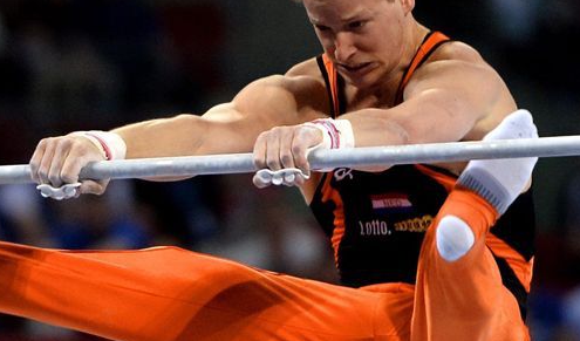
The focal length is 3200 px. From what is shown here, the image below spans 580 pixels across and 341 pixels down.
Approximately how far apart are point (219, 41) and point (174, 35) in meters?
0.36

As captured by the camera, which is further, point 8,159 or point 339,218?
point 8,159

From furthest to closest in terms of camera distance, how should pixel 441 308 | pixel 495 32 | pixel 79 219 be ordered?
pixel 495 32 > pixel 79 219 > pixel 441 308

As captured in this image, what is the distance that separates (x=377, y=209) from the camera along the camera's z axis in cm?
934

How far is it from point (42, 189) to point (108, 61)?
13.3m

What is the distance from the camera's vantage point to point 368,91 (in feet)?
31.0

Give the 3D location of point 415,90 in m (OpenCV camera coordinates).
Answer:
(0.35, -0.22, 8.98)

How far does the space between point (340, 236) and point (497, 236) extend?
0.52 metres

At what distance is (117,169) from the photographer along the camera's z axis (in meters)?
8.46

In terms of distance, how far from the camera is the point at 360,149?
8083 millimetres

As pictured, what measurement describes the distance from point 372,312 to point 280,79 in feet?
2.97

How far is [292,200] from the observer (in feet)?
70.9

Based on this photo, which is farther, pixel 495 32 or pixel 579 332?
pixel 495 32

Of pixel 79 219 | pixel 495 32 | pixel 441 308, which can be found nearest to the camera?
pixel 441 308

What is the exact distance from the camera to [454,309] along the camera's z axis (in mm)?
8400

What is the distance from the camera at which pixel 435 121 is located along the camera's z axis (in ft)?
28.3

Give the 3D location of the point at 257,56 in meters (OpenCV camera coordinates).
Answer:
(-0.24, -0.83, 23.41)

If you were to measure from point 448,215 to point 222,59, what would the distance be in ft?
50.2

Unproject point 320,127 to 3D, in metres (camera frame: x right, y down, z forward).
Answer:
(0.08, -0.11, 8.33)

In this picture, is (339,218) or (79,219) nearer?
(339,218)

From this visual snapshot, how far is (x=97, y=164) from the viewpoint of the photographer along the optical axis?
8.52m

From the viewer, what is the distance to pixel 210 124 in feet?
31.1

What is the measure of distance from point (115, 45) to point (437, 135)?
13418 millimetres
